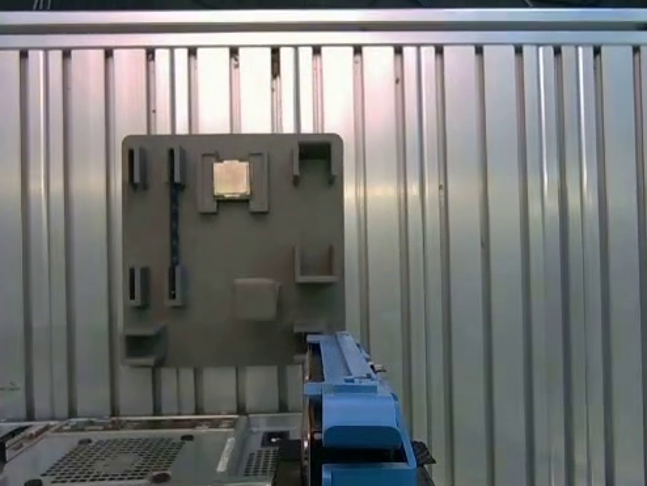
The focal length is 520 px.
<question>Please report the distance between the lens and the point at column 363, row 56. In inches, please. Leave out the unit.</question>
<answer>20.1</answer>
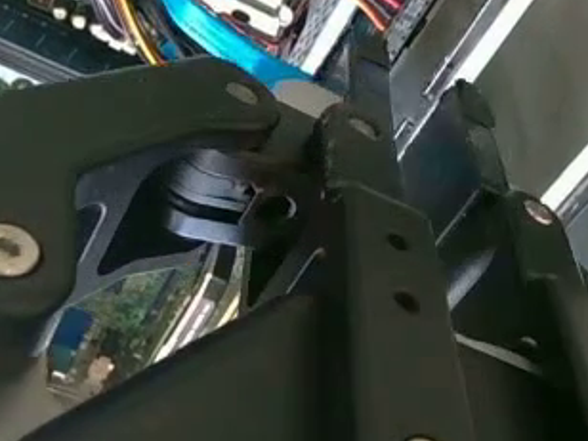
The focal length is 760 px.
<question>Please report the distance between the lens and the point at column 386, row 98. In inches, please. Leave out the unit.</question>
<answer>5.3</answer>
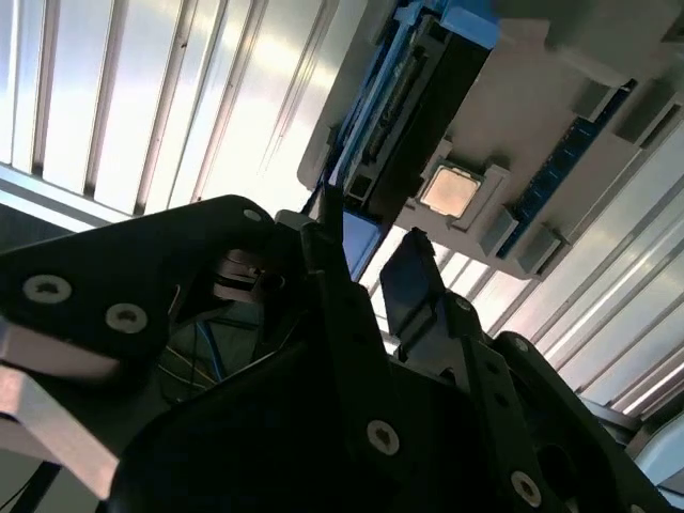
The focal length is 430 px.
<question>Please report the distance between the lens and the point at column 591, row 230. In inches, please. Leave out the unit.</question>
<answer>12.9</answer>
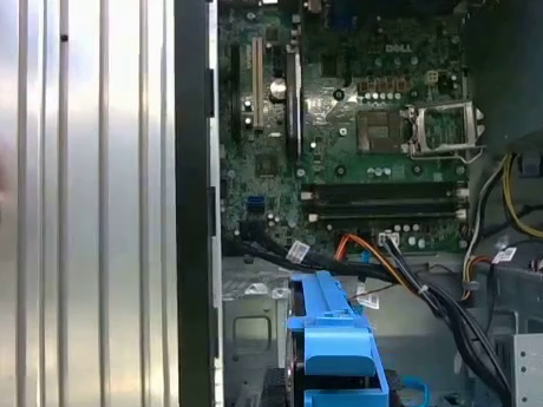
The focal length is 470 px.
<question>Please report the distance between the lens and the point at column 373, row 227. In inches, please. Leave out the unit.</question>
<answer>17.3</answer>
